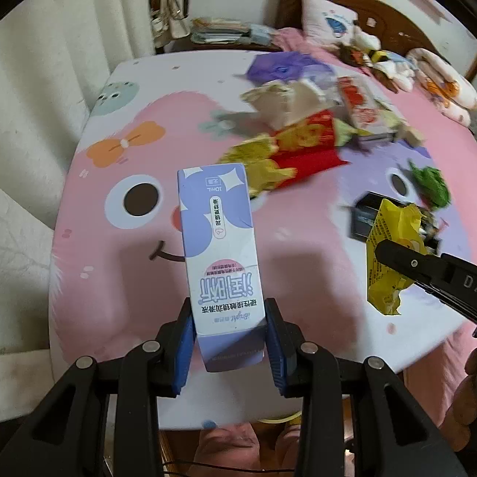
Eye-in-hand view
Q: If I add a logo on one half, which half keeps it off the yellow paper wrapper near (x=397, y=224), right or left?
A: left
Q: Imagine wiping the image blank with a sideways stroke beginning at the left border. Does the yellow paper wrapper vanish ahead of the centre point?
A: no
